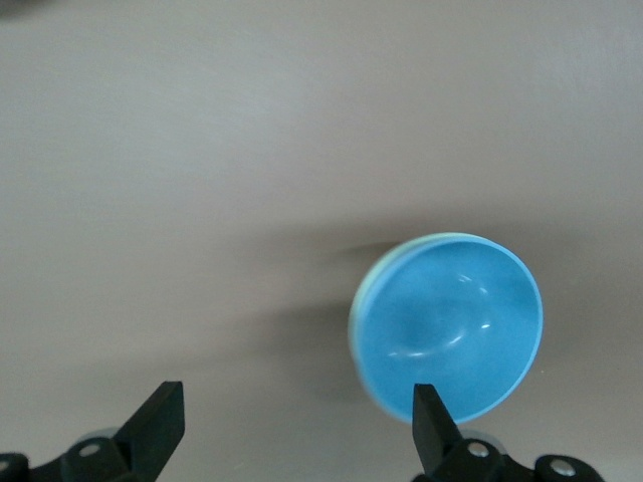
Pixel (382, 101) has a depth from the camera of 29 cm.
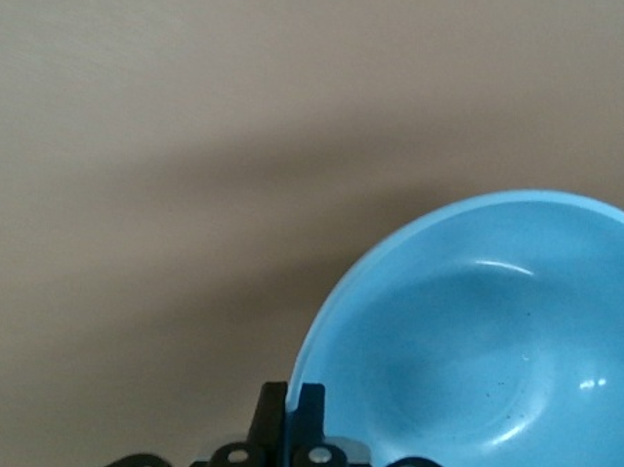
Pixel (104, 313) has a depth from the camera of 31 cm.
